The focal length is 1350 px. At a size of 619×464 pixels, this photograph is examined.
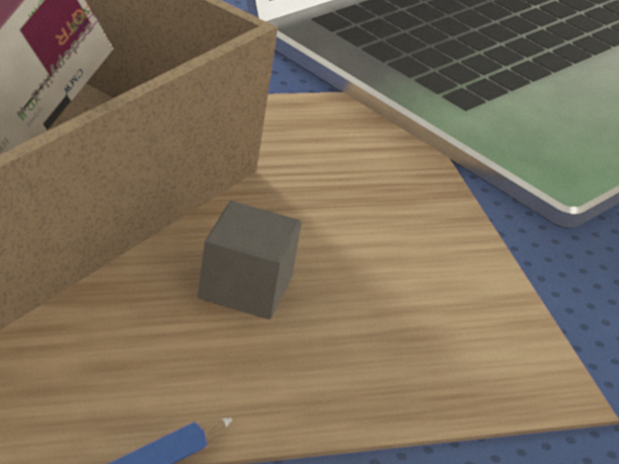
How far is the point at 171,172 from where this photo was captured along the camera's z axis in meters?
0.56

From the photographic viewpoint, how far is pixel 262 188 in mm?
613

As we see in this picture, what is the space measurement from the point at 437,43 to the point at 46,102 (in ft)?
0.83

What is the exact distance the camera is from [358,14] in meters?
0.75

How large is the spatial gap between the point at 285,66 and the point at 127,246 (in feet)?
0.63

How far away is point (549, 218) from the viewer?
24.64 inches

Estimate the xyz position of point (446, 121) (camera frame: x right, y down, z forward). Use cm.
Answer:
(6.8, -5.5, 66.7)

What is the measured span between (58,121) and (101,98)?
0.03 m

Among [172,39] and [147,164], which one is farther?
[172,39]

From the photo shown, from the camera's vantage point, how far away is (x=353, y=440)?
49.0cm

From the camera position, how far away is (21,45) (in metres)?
0.54

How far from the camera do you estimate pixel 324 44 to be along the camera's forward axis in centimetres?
71.4

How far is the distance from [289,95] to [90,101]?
10.3 centimetres

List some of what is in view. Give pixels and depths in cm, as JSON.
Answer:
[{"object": "laptop", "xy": [531, 74], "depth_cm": 71.8}, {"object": "cube", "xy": [248, 259], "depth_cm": 52.3}]

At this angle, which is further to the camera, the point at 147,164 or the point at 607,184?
the point at 607,184

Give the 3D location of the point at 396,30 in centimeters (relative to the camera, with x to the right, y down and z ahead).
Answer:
(4.8, -11.0, 73.7)

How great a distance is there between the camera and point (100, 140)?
0.51 metres
